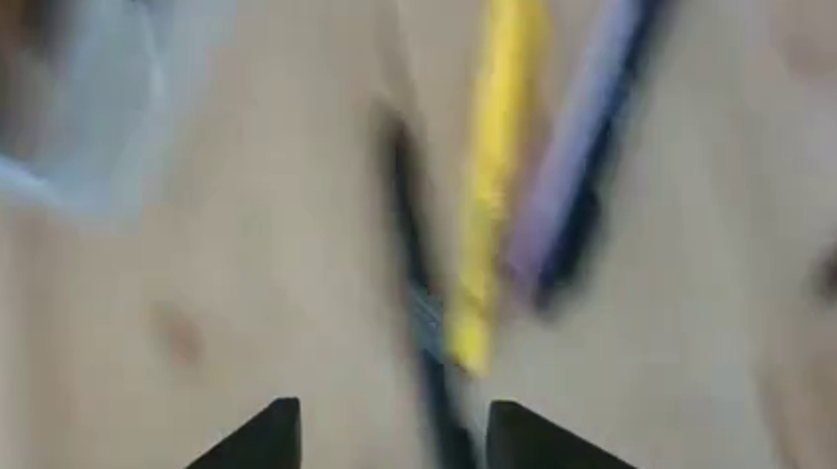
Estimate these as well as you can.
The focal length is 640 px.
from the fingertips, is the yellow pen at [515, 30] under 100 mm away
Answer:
No.
